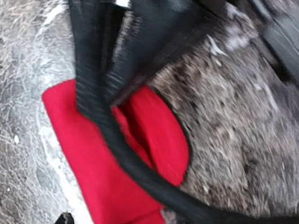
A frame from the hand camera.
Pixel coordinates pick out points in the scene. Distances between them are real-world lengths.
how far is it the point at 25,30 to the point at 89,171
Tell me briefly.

Around 11.5 cm.

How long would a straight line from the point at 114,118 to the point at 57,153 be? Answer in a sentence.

I get 5.0 cm.

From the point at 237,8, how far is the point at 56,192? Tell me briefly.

Approximately 16.9 cm.

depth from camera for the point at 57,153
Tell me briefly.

14.7 cm from the camera.

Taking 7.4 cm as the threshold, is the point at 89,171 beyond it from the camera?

yes

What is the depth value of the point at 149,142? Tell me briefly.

13.8 cm or so.

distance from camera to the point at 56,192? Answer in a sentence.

It's 14.3 cm away.

